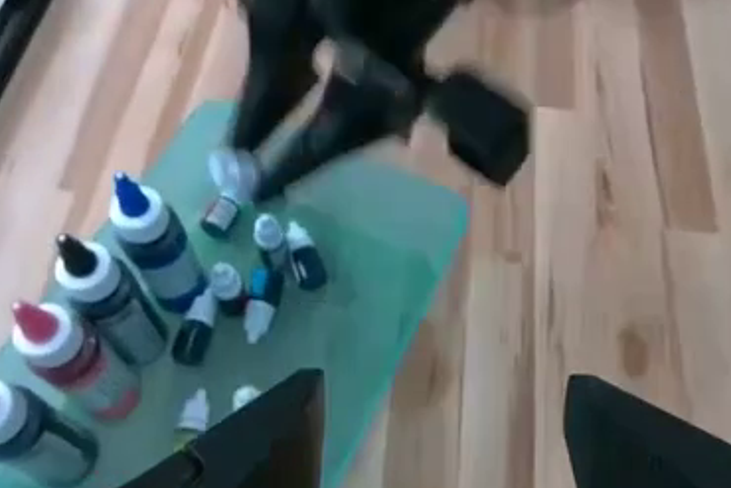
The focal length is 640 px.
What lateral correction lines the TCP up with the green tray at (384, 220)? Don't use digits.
Two centimetres to the left
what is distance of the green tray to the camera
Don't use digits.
Forty-five centimetres
